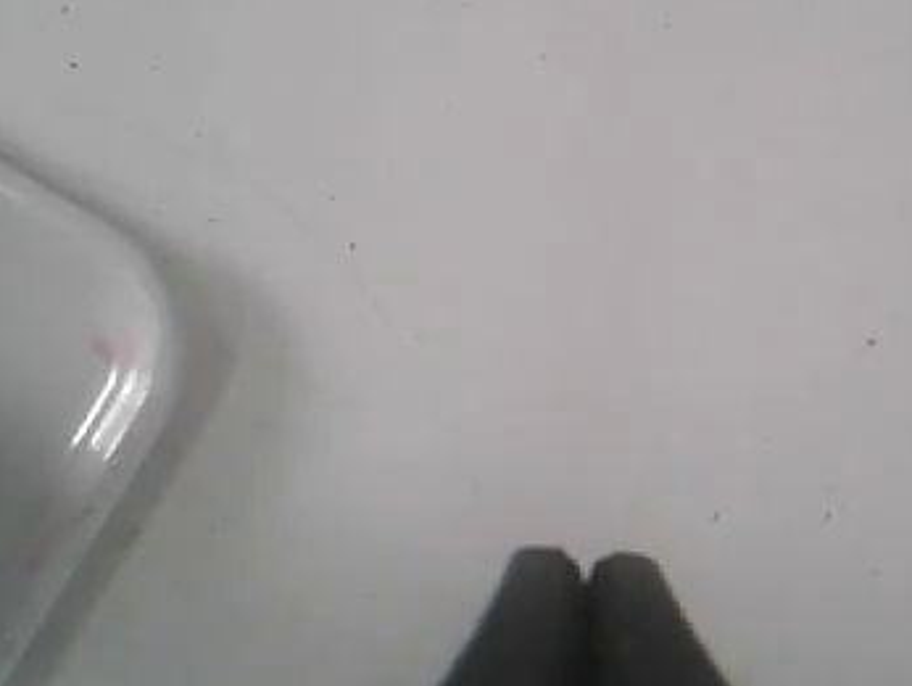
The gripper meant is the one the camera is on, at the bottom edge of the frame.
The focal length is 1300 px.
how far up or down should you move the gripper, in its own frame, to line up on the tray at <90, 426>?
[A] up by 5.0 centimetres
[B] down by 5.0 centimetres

B

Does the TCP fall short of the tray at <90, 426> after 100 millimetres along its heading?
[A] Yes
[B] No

A

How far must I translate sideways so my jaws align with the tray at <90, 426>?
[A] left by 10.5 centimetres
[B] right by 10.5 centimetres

A

